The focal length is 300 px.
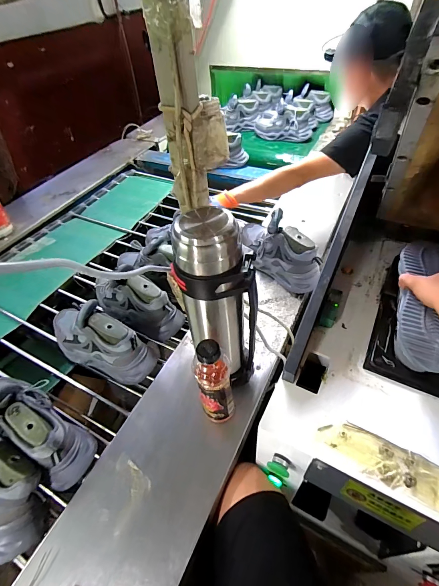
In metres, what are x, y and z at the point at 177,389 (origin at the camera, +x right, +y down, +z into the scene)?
(-0.095, 0.217, 0.686)

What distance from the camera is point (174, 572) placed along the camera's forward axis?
1.583 ft

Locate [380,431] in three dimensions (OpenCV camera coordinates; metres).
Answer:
(0.248, 0.213, 0.470)

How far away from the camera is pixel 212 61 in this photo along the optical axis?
6.007 feet

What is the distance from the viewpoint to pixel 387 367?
0.52m

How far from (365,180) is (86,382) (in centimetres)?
110.8

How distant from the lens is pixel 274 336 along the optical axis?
0.78 metres

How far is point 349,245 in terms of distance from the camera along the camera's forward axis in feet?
2.48

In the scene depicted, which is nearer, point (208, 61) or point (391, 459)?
point (391, 459)

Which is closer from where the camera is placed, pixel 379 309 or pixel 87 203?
pixel 379 309

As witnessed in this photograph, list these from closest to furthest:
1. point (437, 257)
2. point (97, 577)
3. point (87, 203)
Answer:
point (97, 577) → point (437, 257) → point (87, 203)

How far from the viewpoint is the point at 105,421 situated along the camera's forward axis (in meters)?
1.12

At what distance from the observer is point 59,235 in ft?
3.78

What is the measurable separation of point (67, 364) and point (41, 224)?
54.7 cm

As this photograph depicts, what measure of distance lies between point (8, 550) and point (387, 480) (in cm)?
61.1

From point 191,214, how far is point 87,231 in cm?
91.6

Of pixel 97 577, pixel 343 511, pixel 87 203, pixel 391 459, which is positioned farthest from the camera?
pixel 87 203

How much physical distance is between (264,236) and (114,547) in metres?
0.76

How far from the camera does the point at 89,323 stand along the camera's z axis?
695 mm

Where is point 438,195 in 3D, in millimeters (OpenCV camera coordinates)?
(456, -203, 635)

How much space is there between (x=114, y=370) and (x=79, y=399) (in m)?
0.60

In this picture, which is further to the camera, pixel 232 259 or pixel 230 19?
pixel 230 19

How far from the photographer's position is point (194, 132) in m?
0.44
